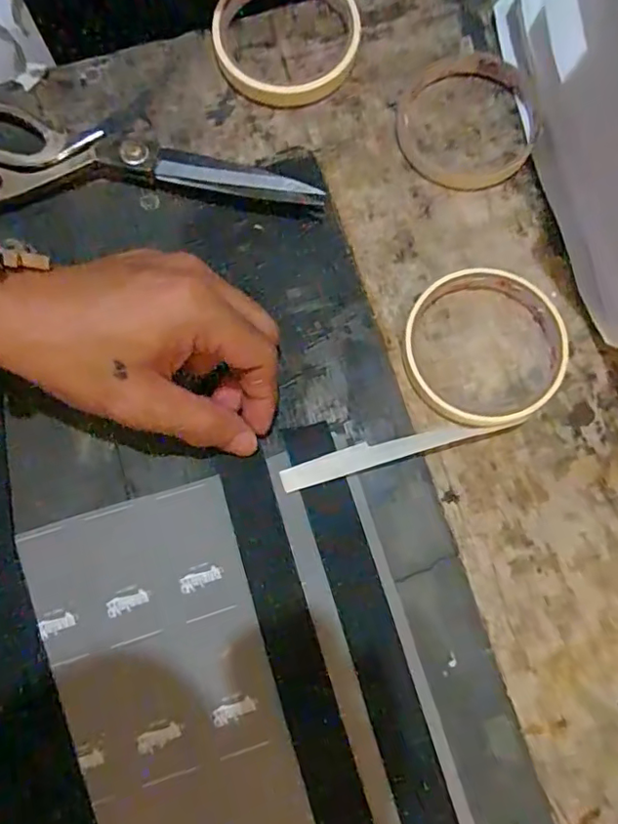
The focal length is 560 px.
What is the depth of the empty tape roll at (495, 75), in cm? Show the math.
Opposite edges: (395, 121), (540, 121)
Actual size ≈ 8.6 cm
Size in the image = 540 − 395 = 145 px
Distance = focal length × actual size / size in the image = 560 × 8.6 / 145 = 33.2 cm
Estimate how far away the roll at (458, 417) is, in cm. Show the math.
Opposite edges: (280, 472), (558, 390)
Actual size ≈ 15.6 cm
Size in the image = √((558 − 280)² + (472 − 390)²) = 290 px
Distance = focal length × actual size / size in the image = 560 × 15.6 / 290 = 30.1 cm
